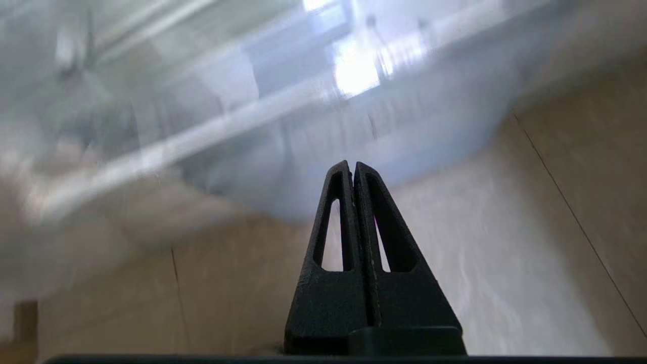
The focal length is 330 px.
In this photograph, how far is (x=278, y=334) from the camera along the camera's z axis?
3.207 feet

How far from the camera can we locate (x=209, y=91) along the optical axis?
35.9cm

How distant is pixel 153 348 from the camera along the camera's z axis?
1.06 m

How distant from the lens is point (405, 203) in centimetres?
97.6

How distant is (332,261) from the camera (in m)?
0.95

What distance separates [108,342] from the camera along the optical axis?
1103 millimetres

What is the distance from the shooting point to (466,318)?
2.829ft
